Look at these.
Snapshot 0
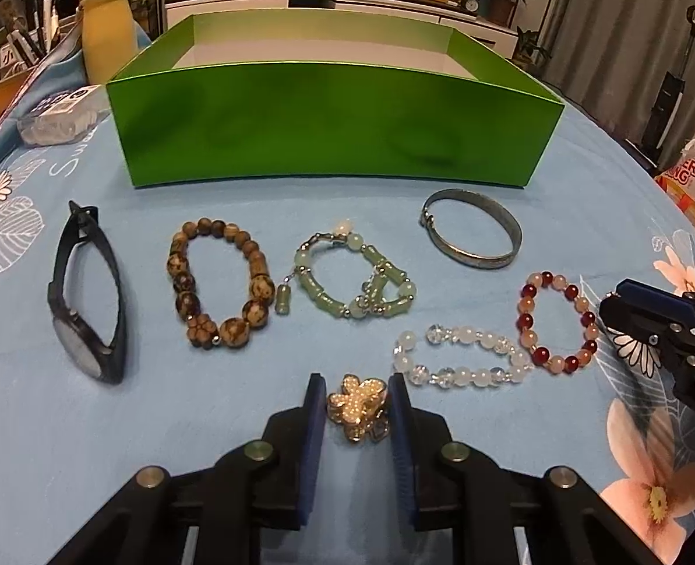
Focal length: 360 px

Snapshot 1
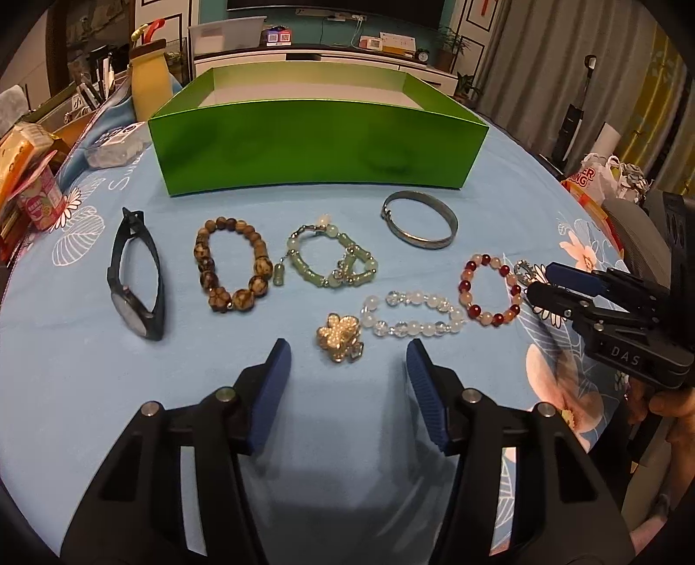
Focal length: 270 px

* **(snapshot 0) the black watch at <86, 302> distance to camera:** 0.138 meters
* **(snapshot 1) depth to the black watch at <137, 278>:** 0.134 meters
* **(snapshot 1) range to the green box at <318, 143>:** 0.179 meters
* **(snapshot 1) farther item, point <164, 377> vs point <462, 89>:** Point <462, 89>
